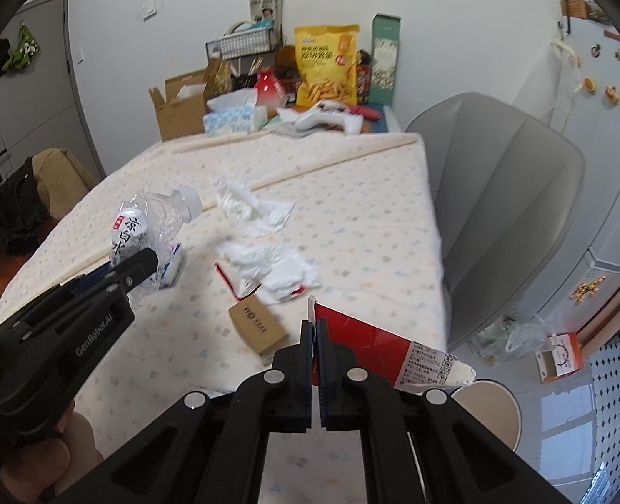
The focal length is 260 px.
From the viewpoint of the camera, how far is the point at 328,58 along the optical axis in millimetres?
611

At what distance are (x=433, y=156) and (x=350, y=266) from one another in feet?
1.565

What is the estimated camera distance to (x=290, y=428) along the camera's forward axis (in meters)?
0.064

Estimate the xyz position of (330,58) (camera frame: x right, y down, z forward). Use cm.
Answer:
(6.2, -58.4, 60.9)

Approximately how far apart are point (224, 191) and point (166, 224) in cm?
13.7

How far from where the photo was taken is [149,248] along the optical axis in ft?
0.504

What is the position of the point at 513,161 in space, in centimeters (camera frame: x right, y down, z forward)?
(43.0, -19.5, 38.9)

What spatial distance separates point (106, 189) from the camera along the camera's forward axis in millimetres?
435

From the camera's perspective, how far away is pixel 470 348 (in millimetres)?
880

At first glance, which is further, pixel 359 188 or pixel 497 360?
pixel 497 360

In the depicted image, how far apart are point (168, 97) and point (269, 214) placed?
626mm

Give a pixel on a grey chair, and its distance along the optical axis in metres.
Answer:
(506, 207), 0.408 metres

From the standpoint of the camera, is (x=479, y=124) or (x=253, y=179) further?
(x=479, y=124)

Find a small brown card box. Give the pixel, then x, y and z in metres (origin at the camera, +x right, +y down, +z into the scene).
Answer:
(258, 328), at (-0.037, 0.056, 0.178)

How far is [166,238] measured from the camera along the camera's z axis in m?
0.175

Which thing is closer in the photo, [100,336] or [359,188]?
[100,336]

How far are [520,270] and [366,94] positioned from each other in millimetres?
745

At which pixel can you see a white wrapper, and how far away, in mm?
[277, 272], 224 mm

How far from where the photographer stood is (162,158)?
19.52 inches

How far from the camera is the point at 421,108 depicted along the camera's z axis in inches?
32.43
